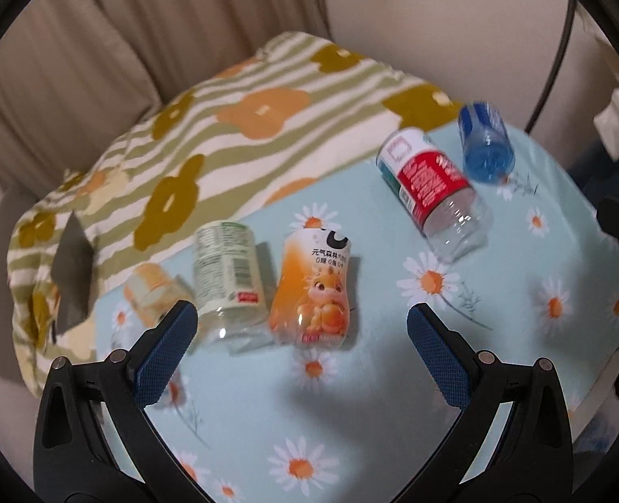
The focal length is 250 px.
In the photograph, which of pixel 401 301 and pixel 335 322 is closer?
pixel 335 322

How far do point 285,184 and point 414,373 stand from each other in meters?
0.38

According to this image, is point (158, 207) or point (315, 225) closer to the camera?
point (315, 225)

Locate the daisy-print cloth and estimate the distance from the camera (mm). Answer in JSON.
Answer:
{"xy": [386, 409], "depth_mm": 171}

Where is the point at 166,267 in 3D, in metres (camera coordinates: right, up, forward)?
(-0.180, -0.024, 0.277)

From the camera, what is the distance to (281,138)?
23.93 inches

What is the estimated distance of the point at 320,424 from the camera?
17.7cm

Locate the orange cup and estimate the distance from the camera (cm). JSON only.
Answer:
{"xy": [312, 290], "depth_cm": 17.1}

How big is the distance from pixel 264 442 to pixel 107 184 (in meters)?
1.03

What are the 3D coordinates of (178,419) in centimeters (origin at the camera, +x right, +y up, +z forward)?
(-13.7, -18.4, 19.5)

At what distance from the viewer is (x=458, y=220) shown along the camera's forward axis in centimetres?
17.7

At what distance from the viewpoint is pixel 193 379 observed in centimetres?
21.3

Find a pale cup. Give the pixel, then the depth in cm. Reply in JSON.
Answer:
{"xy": [150, 294], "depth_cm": 19.8}

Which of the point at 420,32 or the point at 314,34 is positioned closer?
the point at 420,32

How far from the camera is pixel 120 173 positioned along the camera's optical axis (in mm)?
744

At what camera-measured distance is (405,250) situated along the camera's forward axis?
0.745 feet

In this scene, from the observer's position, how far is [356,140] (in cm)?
42.8

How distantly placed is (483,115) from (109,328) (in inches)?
22.10

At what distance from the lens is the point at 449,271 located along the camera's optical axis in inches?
8.18

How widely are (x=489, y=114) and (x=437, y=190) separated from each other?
0.493 feet
